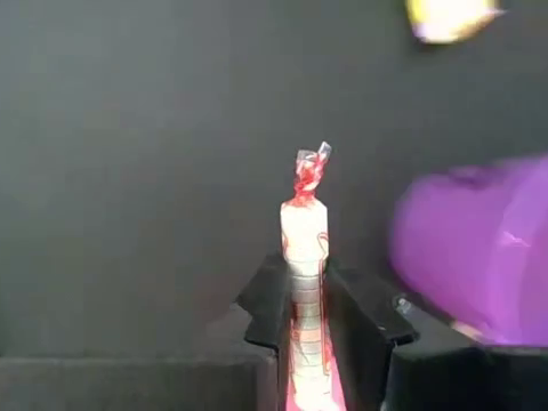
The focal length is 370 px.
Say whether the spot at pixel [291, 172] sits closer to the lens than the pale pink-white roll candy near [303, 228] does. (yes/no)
No
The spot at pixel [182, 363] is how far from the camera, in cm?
3.4 centimetres or so.
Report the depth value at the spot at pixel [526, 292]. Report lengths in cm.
The camera is 19.3 centimetres from the spot at pixel [526, 292].
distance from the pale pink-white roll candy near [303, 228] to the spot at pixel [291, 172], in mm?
Somewhere around 169 millimetres.
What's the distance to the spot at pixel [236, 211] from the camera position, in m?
I'd say 0.258 metres.
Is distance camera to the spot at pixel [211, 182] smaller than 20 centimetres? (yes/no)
No
